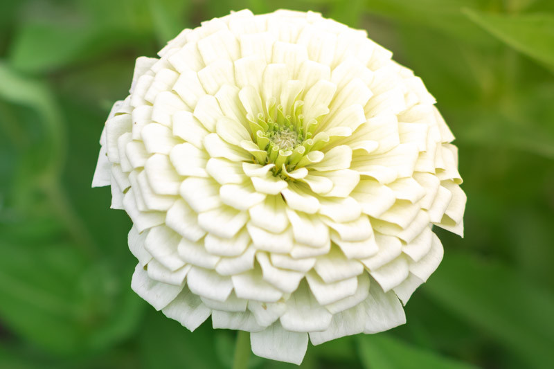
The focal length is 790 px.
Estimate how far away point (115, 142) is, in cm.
19.9
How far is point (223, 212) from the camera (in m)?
0.187
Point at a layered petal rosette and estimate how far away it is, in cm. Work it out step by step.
Pixel: (281, 179)
Edge pixels: (118, 102), (442, 254)
Span in pixels = sqrt((442 - 118)^2 + (254 - 102)^2) = 358 px
Actual span ≈ 8.8 cm
Depth = focal length * actual span / span in pixels = 790 * 8.8 / 358 = 19.4 cm
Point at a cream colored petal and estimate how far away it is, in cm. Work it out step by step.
Pixel: (280, 344)
Edge pixels: (250, 339), (307, 348)
Span in pixels = sqrt((307 - 250)^2 + (348 - 339)^2) = 58 px
Actual span ≈ 1.4 cm
Depth = focal length * actual span / span in pixels = 790 * 1.4 / 58 = 19.1 cm
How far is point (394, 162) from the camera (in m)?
0.196
